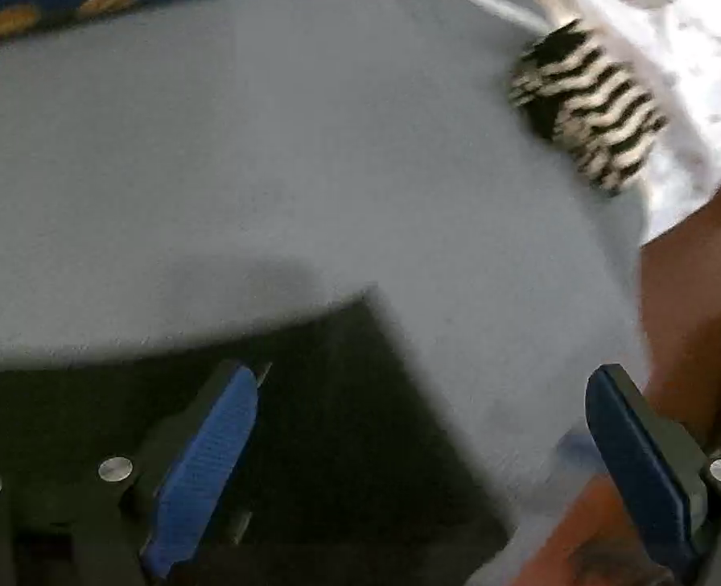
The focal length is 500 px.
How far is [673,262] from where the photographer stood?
1.675 metres

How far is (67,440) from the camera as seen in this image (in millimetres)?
227

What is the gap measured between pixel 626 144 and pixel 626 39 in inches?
10.41

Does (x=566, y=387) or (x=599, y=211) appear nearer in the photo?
(x=566, y=387)

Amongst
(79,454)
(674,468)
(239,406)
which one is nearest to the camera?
(674,468)

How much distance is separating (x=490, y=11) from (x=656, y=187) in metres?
0.447

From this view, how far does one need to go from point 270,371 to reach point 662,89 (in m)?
0.873

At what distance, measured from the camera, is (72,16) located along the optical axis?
1.105ft

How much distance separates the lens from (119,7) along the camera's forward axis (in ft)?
1.200

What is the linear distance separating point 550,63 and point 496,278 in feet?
1.440

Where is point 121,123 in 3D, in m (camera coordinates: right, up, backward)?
(-0.187, 0.123, -0.335)

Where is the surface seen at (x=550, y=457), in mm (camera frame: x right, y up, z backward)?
(152, -140, -375)

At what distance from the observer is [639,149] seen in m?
0.672

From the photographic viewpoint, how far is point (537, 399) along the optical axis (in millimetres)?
397

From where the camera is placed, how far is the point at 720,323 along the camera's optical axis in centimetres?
166.4

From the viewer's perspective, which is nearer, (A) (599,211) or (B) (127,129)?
(B) (127,129)

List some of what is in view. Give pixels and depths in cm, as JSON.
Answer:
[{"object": "flat dark slab", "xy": [350, 452], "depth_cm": 30.0}]

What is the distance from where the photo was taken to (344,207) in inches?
15.66
